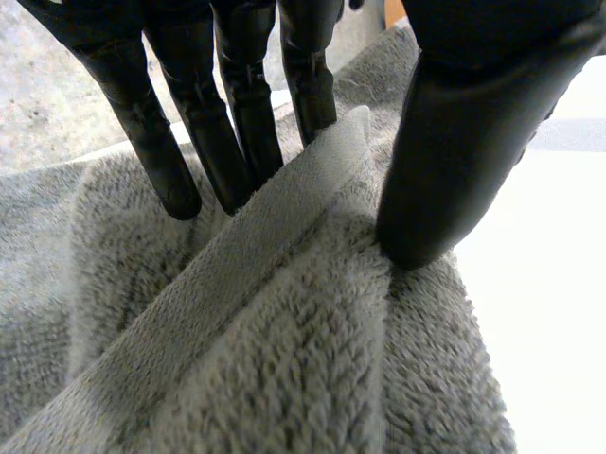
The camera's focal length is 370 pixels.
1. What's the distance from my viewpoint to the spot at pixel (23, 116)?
20.5 inches
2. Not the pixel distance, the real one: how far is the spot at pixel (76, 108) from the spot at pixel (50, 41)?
3.7 inches
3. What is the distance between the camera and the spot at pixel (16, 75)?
20.1 inches
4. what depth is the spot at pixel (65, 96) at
21.9 inches
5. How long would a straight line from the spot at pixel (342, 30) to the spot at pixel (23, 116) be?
32.2 inches
